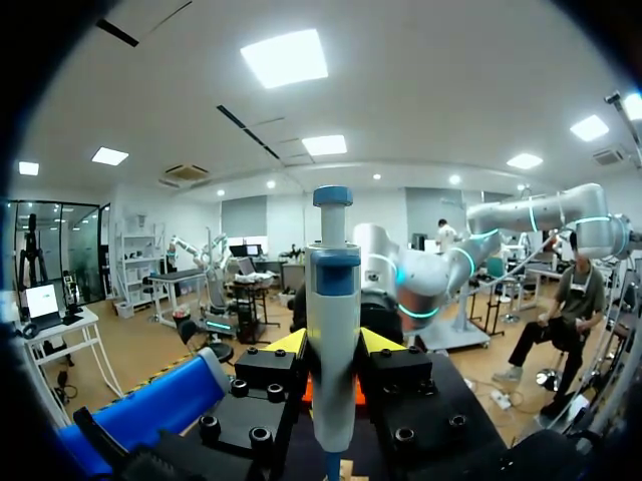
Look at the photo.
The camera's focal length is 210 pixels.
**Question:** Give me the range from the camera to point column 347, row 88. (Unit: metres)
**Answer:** approximately 1.61 m

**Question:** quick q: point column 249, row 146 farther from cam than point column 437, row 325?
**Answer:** yes

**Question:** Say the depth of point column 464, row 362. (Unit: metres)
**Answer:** approximately 1.56 m

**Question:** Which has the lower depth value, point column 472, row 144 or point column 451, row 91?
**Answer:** point column 451, row 91

